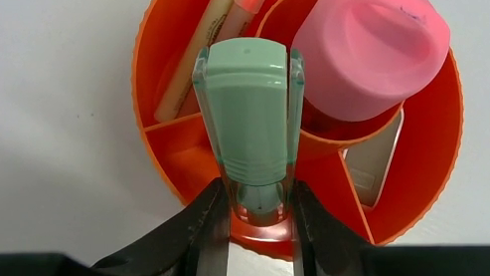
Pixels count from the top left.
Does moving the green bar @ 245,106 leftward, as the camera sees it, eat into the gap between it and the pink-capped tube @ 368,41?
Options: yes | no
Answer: no
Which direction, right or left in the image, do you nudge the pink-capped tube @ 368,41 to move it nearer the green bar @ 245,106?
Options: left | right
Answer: left
